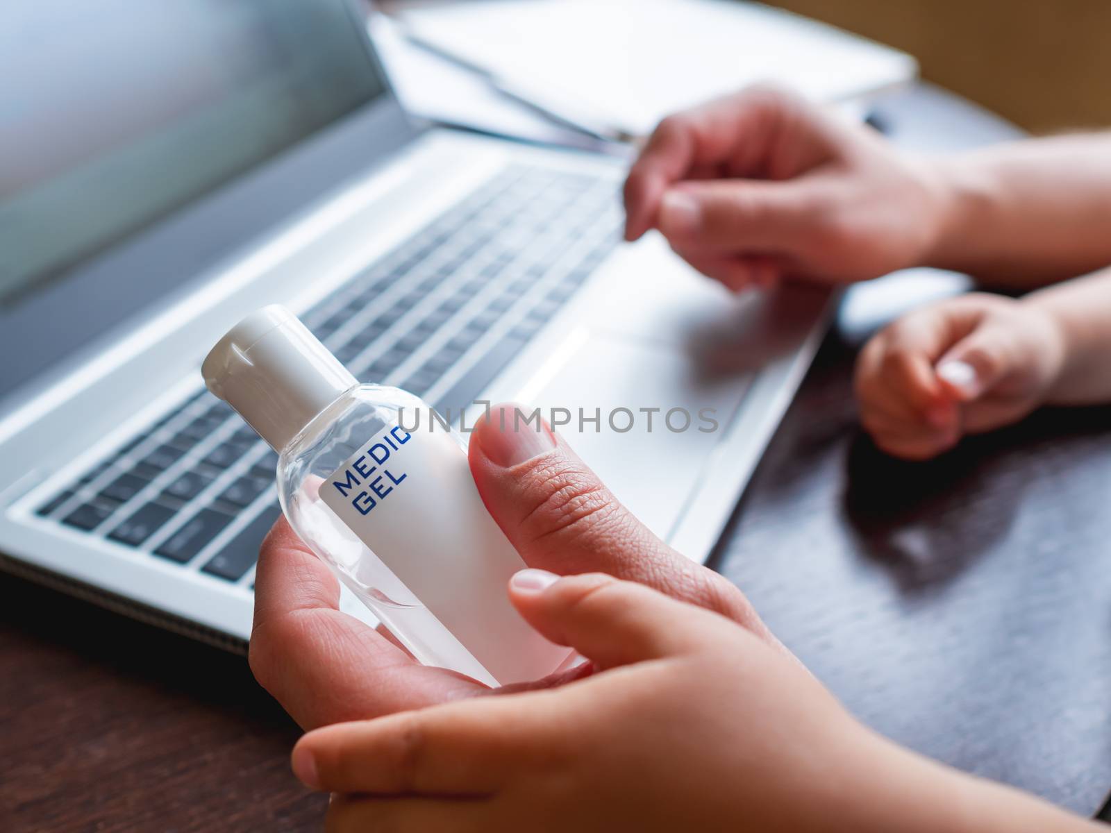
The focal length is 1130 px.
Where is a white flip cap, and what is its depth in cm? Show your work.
Pixel: (275, 373)
Endpoints: (218, 341), (329, 405)
Apparent size = √((329 - 218)² + (405 - 341)²) = 128 px
True size ≈ 2.8 cm
Depth = focal length · true size / apparent size = 1130 · 2.8 / 128 = 24.7 cm
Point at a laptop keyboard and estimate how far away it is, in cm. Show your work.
Pixel: (378, 339)
Endpoints: (107, 539), (614, 183)
Apparent size = √((614 - 107)² + (539 - 183)²) = 620 px
True size ≈ 21.5 cm
Depth = focal length · true size / apparent size = 1130 · 21.5 / 620 = 39.2 cm
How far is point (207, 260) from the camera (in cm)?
42.1
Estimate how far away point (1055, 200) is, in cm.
44.7
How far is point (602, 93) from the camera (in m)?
0.565
